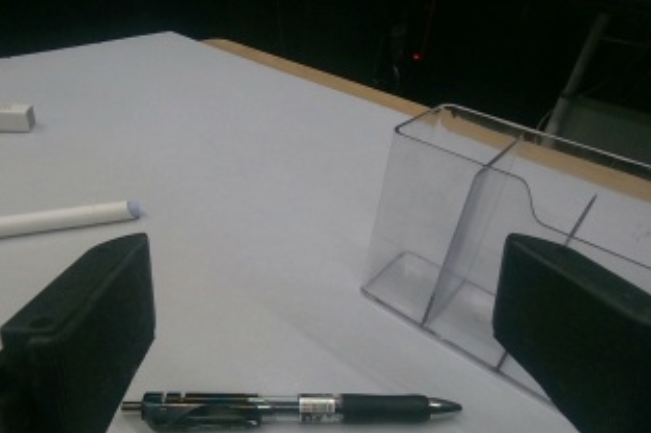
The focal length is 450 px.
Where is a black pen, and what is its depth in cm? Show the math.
Location: (294, 409)
Edge pixels: (140, 412), (454, 412)
Span in pixels = 454 − 140 = 314 px
Physical span ≈ 13.4 cm
Distance from the camera = focal length × physical span ÷ span in pixels = 450 × 13.4 ÷ 314 = 19.2 cm
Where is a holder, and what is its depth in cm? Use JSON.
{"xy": [466, 242], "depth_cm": 20.5}
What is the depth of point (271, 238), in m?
0.303
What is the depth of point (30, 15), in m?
0.959
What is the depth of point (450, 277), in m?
0.218
